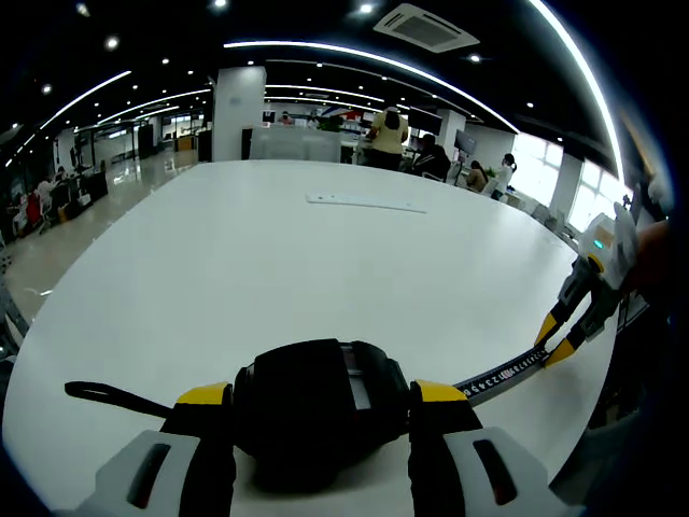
true distance pixel (477, 263) to the black tape measure at (318, 404) (centimetres) = 36.2
depth to the black tape measure at (318, 404) (centimetres) = 7.0
pixel (477, 263) depth (centimetres) = 32.8
pixel (209, 195) distance from viewpoint (centimetres) = 43.3
pixel (224, 133) camera depth (centimetres) = 403.3
pixel (287, 153) range from camera (centimetres) = 104.3
camera depth of pixel (306, 89) (centimetres) = 497.2
nearest pick (pixel (305, 152), pixel (447, 221)) = pixel (447, 221)
